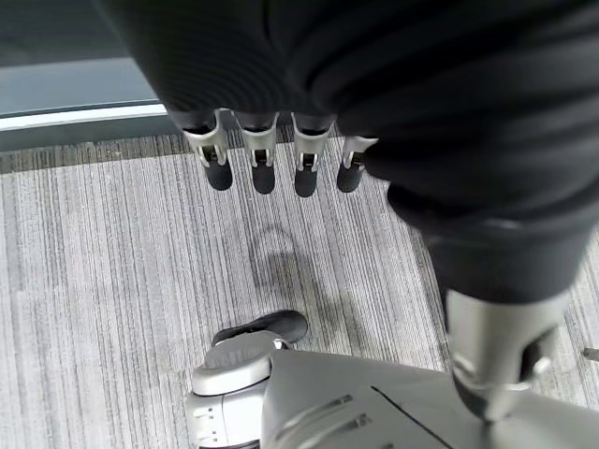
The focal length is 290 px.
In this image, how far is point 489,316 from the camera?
7.5 cm

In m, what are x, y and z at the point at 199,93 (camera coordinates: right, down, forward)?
(-0.031, -0.043, 0.084)

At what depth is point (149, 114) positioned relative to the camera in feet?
1.51

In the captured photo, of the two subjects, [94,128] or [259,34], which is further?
[94,128]

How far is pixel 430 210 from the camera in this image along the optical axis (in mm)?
65

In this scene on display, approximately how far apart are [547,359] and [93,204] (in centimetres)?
67.3

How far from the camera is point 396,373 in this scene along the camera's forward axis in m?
0.18

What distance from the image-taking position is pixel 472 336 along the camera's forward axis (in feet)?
0.27

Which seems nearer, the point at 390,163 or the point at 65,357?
the point at 390,163

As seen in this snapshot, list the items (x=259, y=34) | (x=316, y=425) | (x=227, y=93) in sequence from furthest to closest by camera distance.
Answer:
(x=316, y=425)
(x=227, y=93)
(x=259, y=34)

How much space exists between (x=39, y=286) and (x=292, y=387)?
1.826ft

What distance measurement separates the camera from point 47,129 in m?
0.46

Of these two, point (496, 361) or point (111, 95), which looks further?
point (111, 95)

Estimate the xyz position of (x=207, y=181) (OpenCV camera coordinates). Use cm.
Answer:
(-20.2, -12.4, 59.9)

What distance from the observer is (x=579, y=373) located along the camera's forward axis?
69.3cm

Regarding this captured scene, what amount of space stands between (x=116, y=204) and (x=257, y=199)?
26.7 centimetres

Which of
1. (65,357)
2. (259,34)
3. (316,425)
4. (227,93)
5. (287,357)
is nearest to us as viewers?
(259,34)

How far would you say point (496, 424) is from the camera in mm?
121

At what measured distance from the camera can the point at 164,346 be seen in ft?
1.77

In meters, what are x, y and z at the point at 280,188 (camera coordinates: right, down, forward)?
(-0.055, -0.114, 0.626)

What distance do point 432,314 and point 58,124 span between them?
769 millimetres

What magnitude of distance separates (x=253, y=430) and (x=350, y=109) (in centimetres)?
24.6
